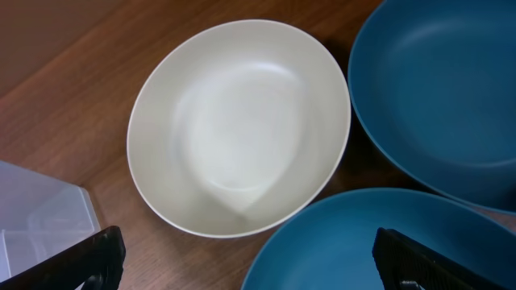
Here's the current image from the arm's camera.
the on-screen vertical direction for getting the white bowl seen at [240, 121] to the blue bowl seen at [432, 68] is up
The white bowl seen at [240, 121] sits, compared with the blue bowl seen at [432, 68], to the left in the photo.
